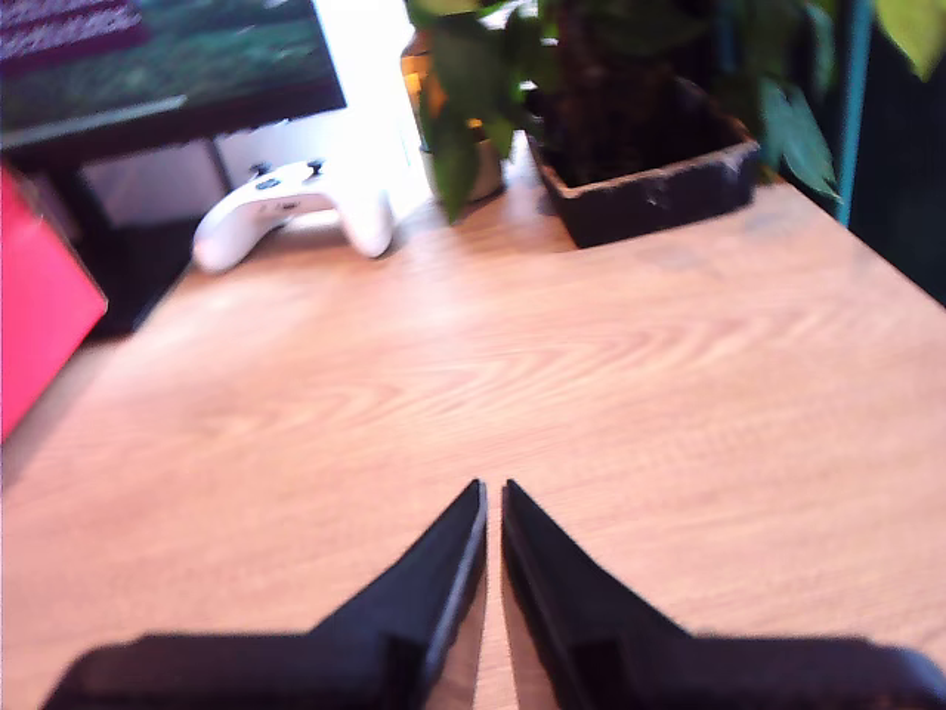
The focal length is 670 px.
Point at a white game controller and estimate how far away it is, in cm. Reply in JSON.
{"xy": [290, 191], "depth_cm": 49.0}
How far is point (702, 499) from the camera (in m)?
0.26
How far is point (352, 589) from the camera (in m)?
0.26
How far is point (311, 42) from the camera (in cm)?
38.0
